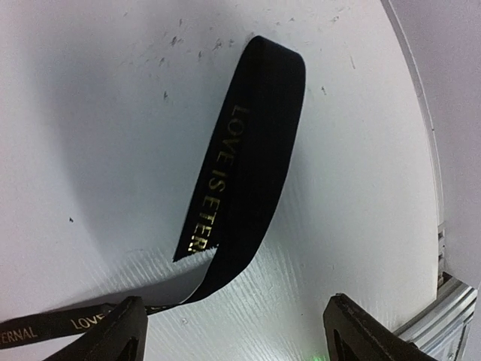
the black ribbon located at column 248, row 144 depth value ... 14.4 centimeters
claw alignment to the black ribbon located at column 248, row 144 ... 0.5 centimeters to the right / 4.2 centimeters up
